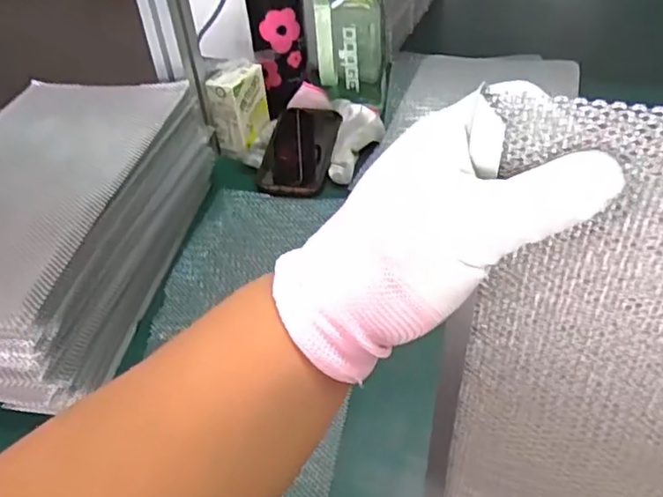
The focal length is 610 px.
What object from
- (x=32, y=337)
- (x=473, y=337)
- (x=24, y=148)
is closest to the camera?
(x=473, y=337)

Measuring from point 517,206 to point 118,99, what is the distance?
0.59 m

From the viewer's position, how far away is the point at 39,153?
2.139 ft

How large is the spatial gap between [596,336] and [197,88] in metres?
0.60

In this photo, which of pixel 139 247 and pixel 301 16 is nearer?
pixel 139 247

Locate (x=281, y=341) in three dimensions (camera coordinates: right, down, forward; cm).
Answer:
(-1.8, 3.4, 22.6)

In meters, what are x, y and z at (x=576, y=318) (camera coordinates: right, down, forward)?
(0.103, 0.030, 0.258)

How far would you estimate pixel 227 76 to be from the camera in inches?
29.30

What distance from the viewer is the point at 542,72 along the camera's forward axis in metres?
0.81

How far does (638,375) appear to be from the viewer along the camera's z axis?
0.26 meters

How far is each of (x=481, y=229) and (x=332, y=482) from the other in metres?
0.31

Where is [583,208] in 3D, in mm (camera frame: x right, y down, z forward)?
(85, -14, 207)

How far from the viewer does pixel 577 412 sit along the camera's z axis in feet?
0.94

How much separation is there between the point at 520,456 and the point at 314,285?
17.2 cm

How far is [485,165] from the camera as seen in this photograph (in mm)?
223

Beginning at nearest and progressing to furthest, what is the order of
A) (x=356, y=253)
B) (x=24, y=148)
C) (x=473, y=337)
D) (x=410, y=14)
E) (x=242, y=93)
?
(x=356, y=253)
(x=473, y=337)
(x=24, y=148)
(x=242, y=93)
(x=410, y=14)

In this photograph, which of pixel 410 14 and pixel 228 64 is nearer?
pixel 228 64

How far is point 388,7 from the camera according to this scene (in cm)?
88.8

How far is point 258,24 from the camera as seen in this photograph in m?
0.79

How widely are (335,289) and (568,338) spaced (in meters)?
0.11

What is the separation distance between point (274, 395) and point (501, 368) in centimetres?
11.9

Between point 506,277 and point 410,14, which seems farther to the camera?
point 410,14

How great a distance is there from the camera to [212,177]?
769 millimetres
